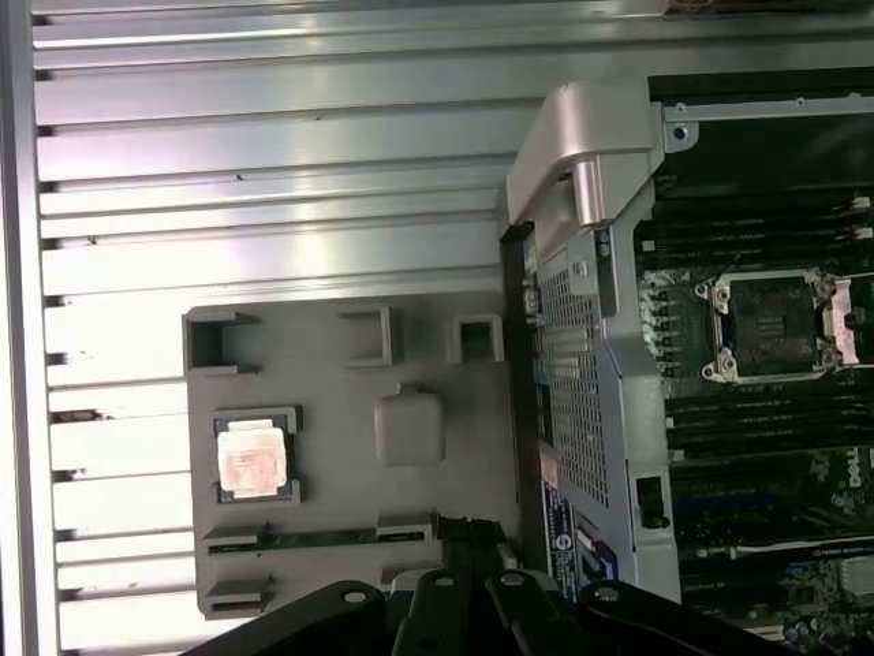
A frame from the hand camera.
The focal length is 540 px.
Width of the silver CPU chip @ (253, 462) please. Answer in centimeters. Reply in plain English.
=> That'd be about 4.4 cm.
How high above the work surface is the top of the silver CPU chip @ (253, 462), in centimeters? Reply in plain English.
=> It reaches 1.8 cm.
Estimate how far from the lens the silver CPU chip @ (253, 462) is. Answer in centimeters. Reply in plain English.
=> Its depth is about 34.8 cm.
